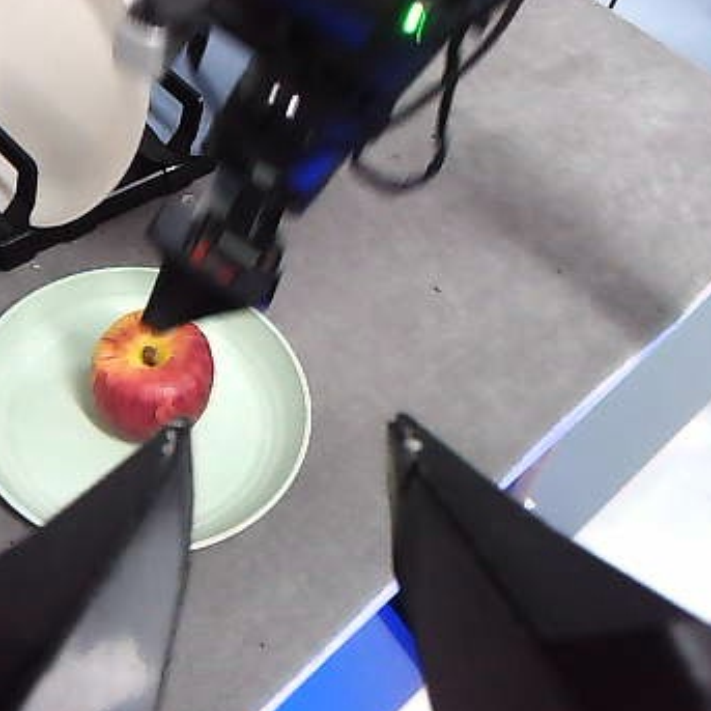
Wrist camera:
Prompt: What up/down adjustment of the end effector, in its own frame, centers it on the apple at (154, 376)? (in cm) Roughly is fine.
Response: 17 centimeters down

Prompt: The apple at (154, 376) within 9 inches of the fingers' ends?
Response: No

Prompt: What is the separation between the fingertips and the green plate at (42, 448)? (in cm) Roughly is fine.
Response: ~44 centimeters

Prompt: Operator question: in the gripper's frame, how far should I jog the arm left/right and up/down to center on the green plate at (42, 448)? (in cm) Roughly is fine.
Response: 14 centimeters left and 22 centimeters down

